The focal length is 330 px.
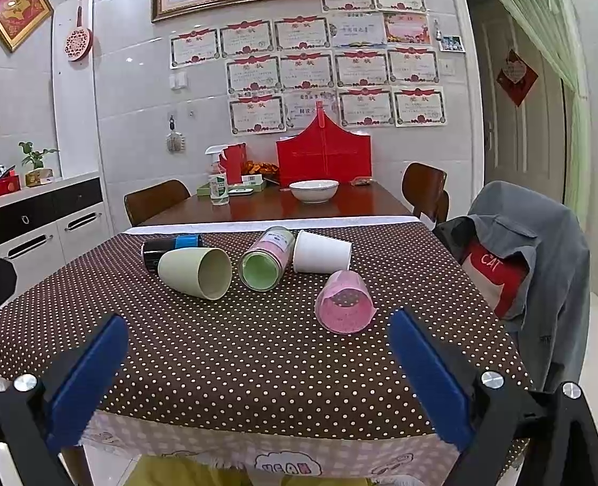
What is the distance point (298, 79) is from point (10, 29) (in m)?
1.738

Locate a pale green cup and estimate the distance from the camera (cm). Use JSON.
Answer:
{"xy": [196, 273], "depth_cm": 44.7}

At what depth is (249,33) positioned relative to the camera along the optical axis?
1406 mm

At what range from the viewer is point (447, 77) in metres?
1.413

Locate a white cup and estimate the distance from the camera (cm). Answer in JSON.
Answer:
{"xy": [321, 252], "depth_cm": 52.5}

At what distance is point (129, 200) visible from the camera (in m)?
1.100

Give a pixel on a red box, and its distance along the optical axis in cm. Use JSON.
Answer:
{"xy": [324, 154], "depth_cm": 139.8}

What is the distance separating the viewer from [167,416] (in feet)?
0.980

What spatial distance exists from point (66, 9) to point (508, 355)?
8.390 feet

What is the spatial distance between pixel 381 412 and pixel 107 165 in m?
1.946

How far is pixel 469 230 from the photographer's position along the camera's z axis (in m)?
0.826

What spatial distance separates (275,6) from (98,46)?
108.6 cm

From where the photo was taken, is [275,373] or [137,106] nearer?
[275,373]

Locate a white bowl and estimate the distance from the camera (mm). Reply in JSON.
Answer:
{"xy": [314, 190], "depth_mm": 1048}

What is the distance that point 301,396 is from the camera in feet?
0.967

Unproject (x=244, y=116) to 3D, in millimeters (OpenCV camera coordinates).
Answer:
(-266, -635, 1551)

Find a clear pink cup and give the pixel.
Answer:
(344, 303)

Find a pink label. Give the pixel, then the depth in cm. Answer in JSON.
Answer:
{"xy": [279, 243], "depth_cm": 53.5}

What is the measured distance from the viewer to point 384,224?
31.17 inches

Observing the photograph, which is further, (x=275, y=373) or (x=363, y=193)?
(x=363, y=193)

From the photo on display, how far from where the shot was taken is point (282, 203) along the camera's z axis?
43.37 inches

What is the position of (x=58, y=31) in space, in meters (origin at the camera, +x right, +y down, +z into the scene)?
(-1.510, -1.358, 1.356)

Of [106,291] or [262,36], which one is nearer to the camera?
[106,291]
